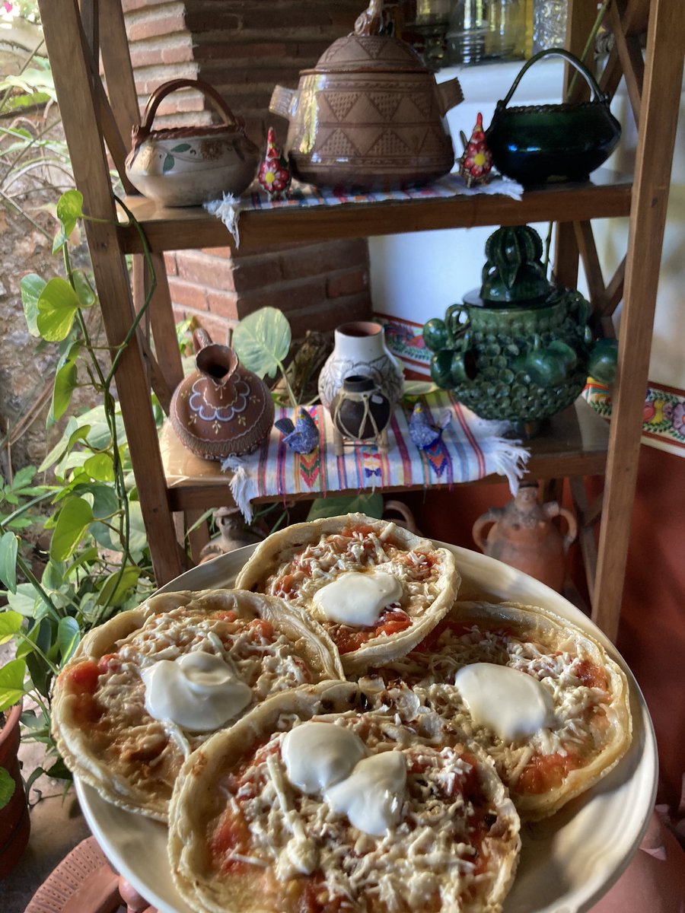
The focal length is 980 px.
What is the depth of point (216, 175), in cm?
144.4
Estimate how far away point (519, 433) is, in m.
1.670
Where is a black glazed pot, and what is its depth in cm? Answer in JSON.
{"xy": [552, 133], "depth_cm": 142.3}
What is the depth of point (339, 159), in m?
1.443
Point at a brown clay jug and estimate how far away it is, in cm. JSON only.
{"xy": [220, 403], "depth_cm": 162.2}
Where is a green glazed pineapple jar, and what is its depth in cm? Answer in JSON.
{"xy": [516, 338], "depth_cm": 155.6}
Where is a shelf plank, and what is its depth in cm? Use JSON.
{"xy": [378, 216], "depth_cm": 141.7}
